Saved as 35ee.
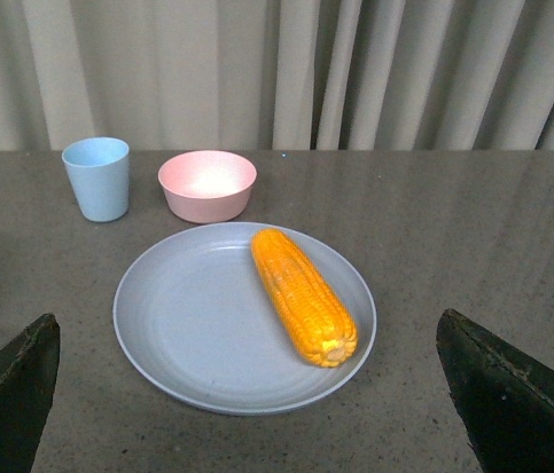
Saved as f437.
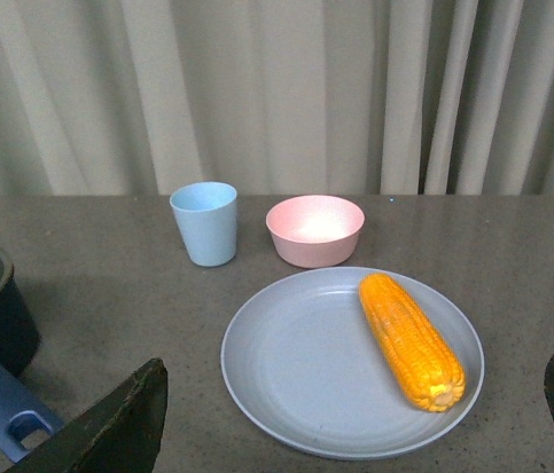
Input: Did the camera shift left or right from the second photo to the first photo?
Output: Right
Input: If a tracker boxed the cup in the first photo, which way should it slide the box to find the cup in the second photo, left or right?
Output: Right
